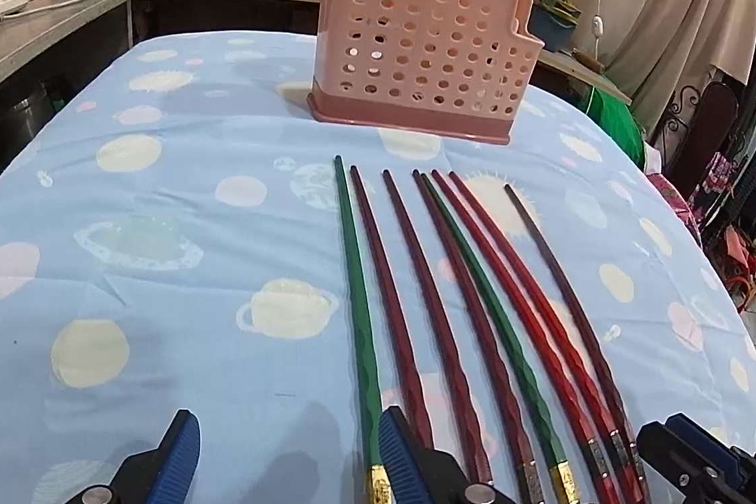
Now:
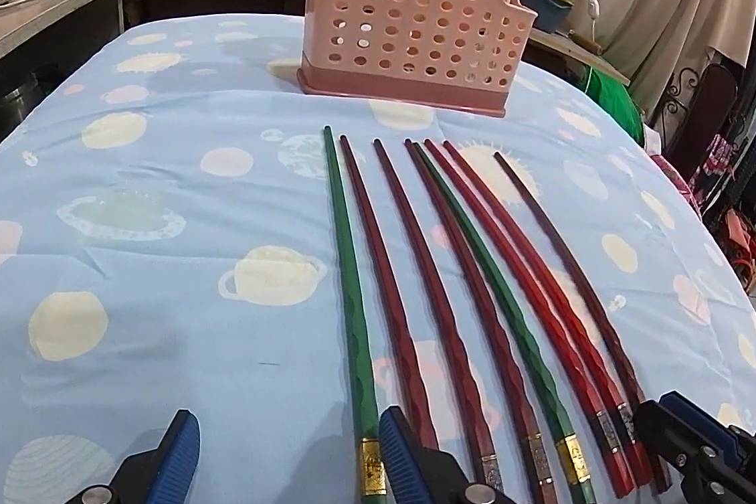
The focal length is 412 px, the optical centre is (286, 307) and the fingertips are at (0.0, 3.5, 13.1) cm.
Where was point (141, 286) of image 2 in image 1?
[161, 315]
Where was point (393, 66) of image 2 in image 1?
[403, 95]
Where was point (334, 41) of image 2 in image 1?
[346, 69]
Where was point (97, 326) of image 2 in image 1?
[119, 355]
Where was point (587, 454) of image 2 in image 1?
[578, 479]
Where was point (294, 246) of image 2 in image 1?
[306, 279]
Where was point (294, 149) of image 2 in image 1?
[306, 179]
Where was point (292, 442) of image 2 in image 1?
[303, 469]
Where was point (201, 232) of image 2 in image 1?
[217, 263]
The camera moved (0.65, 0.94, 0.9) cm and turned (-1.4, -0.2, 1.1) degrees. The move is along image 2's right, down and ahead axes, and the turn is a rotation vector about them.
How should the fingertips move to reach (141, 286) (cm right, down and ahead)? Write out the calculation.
Match in image 1: (161, 315)
Lens distortion: small
With the camera's turn undone = (161, 315) rotated by (1.4, 0.2, -1.1) degrees = (163, 307)
Shift in x = 163 - 141 = 22 px
Pixels from centre = 163 - 286 = -123 px
Depth = (focal length · move right - pixels from centre · move ahead) / shift = (412 · 0.65 - (-123) · 0.9) / 22 = (267.8 - (-110.7)) / 22 = 378.5 / 22 = 17.2 cm
Right of the camera ≈ -6.3 cm
Down from the camera ≈ -0.9 cm
From the fingertips = (right, down, depth) - fingertips = (-6.3, -0.9, 17.2) - (0.0, 3.5, 13.1) = (-6.3, -4.4, 4.1) cm
Would the fingertips close on that exact spot? no
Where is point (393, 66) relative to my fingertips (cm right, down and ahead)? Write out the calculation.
Match in image 1: (403, 95)
Lens distortion: too large to triangulate
Depth ≈ 26.4 cm
Right of the camera ≈ 8.0 cm
Down from the camera ≈ -18.1 cm
From the fingertips = (right, down, depth) - fingertips = (8.0, -18.1, 26.4) - (0.0, 3.5, 13.1) = (8.0, -21.6, 13.3) cm
Would the fingertips close on that exact spot? no
